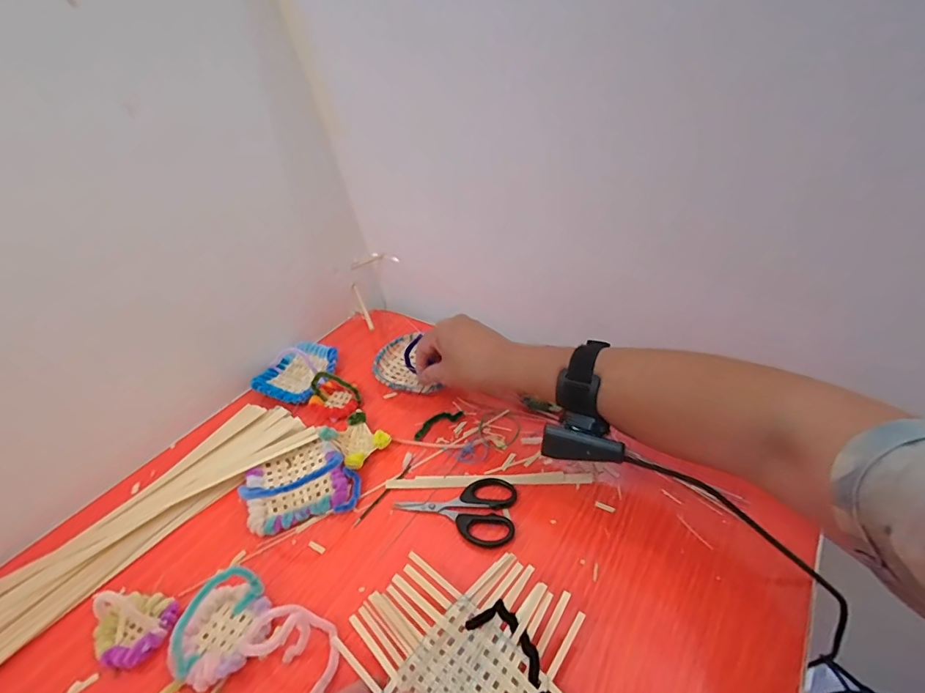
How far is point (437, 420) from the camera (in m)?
0.524
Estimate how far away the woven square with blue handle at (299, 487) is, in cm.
46.4
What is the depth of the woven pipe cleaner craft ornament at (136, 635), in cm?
36.8
